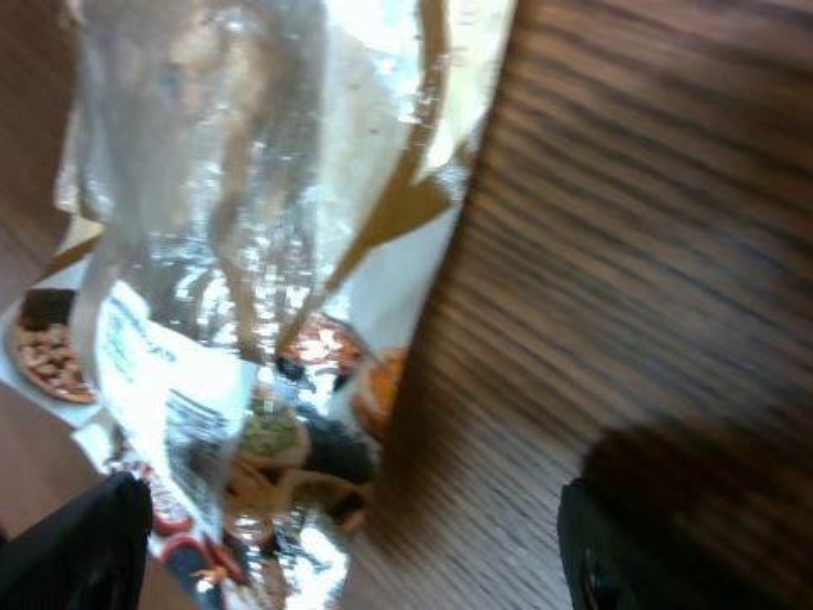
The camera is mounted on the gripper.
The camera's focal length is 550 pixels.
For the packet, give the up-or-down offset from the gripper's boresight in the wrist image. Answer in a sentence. The vertical component of the packet's offset from the gripper axis, in the wrist image, is 6 centimetres up.
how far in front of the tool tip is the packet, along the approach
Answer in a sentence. In the gripper's forward direction, the gap from the tips to the packet measures 3 centimetres.
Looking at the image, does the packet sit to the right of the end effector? No.
